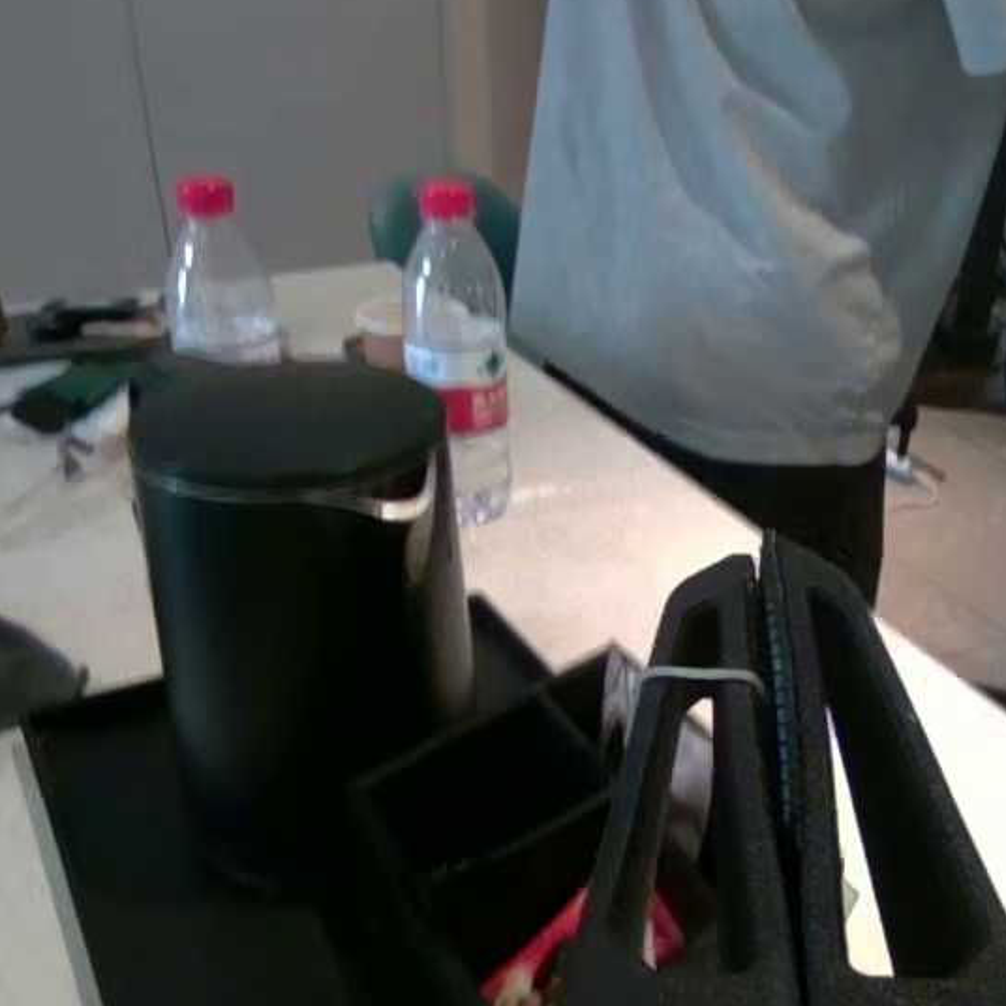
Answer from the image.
Is the breadth of the matte black kettle smaller than 6.9 inches? Write 1 for yes and 0 for no.
1

How long is the matte black kettle, in inches? Use a full sentence.
Measured end to end, the matte black kettle is approximately 7.2 inches.

Based on this photo, what's the distance between the matte black kettle located at <286, 451> and the pale T-shirt located at <777, 91>, in inches? Use a full sentence.
A string stretched from the matte black kettle located at <286, 451> to the pale T-shirt located at <777, 91> would measure 24.0 inches.

Would you say the pale T-shirt located at <777, 91> or the matte black kettle is farther from the camera? Use a full sentence.
For the pale T-shirt located at <777, 91> versus the matte black kettle, the deeper object is the pale T-shirt.

